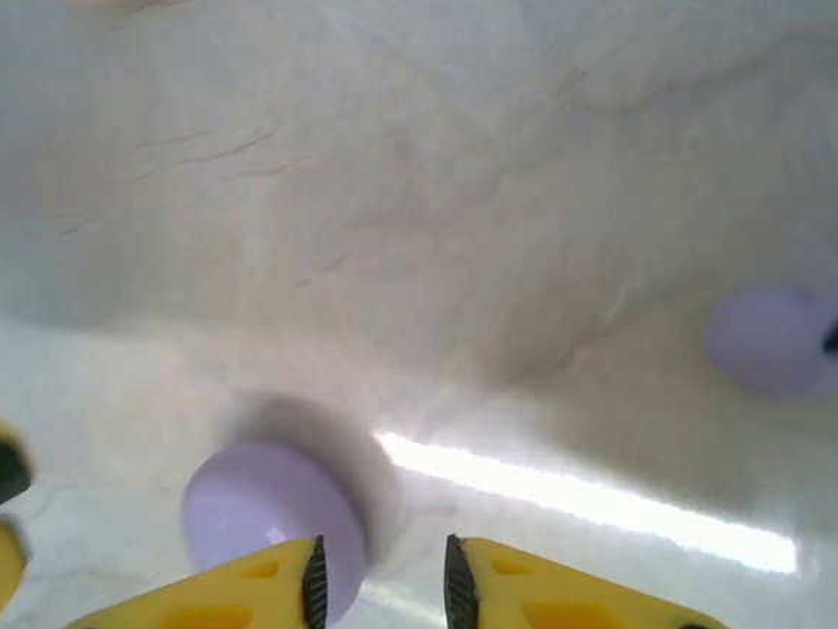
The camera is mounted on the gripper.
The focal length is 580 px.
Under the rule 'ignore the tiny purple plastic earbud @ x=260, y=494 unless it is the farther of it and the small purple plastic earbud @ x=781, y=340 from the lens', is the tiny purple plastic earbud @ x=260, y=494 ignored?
no
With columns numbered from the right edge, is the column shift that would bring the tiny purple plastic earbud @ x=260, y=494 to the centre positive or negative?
negative
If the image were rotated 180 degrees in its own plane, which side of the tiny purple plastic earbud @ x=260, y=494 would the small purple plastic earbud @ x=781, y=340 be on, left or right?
left
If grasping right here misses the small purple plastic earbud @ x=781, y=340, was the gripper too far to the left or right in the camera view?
left
